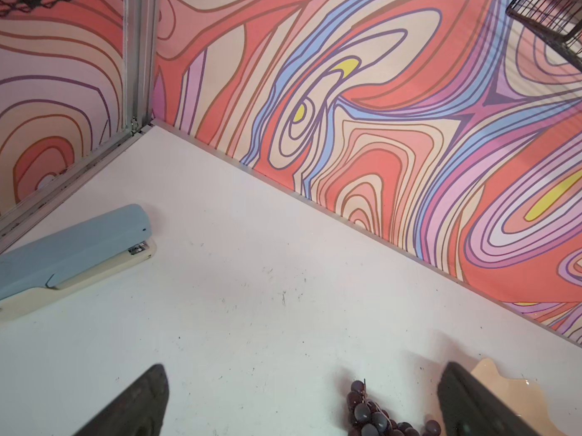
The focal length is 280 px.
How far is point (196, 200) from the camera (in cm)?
44.9
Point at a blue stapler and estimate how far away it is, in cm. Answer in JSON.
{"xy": [39, 272], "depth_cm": 25.1}
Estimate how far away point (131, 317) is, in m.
0.309
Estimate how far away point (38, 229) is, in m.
0.328
